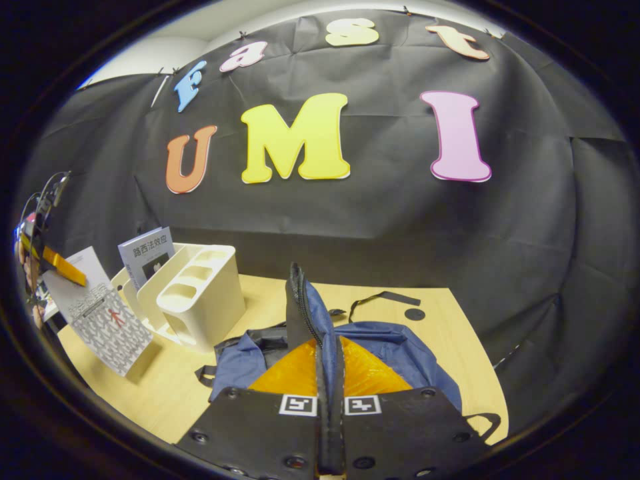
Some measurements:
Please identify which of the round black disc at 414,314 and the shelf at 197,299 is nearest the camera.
the shelf
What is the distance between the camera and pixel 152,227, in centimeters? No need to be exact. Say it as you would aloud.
eighty-five centimetres
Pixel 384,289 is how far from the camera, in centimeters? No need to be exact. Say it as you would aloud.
sixty-three centimetres
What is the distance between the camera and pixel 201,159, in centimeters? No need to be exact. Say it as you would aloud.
seventy centimetres
